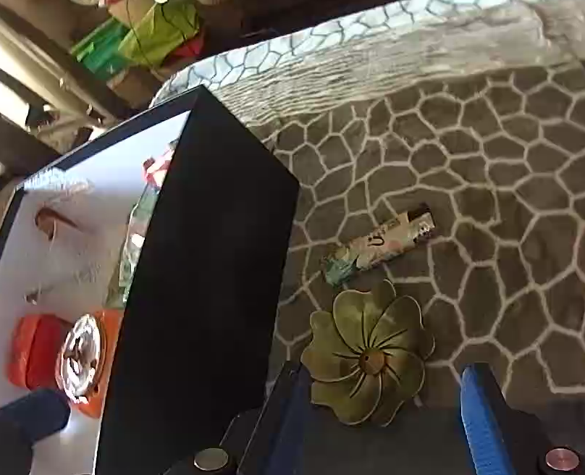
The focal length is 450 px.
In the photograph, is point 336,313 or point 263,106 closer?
point 336,313

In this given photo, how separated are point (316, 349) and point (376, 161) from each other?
0.15 m

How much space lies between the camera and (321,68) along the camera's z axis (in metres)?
0.43

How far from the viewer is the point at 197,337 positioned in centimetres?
25.1

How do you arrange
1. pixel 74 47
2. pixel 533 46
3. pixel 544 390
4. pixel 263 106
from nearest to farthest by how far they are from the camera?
pixel 544 390, pixel 533 46, pixel 263 106, pixel 74 47

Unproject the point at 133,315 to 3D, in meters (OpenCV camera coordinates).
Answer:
(-0.082, 0.038, 0.216)

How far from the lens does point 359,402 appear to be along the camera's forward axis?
10.13 inches

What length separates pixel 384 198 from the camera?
319 millimetres

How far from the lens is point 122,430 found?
0.643 feet

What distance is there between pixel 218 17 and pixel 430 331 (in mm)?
1019

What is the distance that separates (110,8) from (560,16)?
1.31 m

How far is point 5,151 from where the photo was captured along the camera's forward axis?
814 mm

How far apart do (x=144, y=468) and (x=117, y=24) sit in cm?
154.8

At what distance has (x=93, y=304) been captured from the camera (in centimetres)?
46.7

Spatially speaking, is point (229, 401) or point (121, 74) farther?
point (121, 74)

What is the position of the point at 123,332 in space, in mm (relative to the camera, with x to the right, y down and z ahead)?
(-86, 45, 209)

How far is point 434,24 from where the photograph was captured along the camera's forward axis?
379 mm

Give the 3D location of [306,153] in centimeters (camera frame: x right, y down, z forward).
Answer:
(1.1, -7.3, 38.7)

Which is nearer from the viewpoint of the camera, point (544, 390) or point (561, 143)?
point (544, 390)

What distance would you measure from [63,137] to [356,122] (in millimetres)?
1116

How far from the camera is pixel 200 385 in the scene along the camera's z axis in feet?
0.81

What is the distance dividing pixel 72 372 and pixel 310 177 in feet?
0.86

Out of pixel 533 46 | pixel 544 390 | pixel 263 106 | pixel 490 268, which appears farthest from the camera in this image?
pixel 263 106
